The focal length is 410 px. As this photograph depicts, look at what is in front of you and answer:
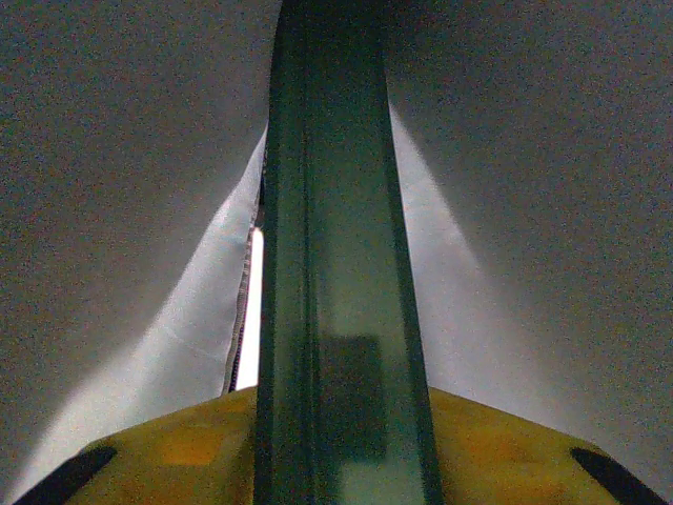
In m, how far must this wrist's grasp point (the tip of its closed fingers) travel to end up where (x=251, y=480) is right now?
0.03

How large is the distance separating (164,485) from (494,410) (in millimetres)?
57

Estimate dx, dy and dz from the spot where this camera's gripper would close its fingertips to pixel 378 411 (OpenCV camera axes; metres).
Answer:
(0.006, -0.009, -0.028)

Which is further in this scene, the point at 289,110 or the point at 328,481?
the point at 289,110

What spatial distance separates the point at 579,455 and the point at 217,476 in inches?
2.11

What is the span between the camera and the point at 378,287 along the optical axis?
0.237 feet

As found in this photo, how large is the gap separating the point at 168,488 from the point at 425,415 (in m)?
0.04

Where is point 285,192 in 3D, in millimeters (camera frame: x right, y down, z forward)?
(-10, -11, 78)

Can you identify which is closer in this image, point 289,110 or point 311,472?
point 311,472

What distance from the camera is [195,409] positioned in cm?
7.7

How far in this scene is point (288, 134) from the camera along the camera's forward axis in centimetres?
8.3

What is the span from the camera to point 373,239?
0.07 m

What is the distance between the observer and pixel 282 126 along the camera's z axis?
0.274 ft

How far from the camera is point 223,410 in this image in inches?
2.98

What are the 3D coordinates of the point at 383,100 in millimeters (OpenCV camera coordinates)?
(9, -31, 86)

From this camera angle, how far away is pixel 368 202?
0.08 meters

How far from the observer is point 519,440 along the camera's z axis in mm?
67

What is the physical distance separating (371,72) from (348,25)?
0.048 ft

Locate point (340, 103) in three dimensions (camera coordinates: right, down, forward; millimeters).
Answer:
(0, -31, 86)

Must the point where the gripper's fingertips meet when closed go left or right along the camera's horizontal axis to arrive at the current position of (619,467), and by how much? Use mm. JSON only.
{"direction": "right", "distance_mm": 41}

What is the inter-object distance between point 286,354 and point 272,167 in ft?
0.12

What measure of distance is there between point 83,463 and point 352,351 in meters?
0.04

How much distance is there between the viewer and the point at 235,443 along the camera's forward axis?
65 millimetres
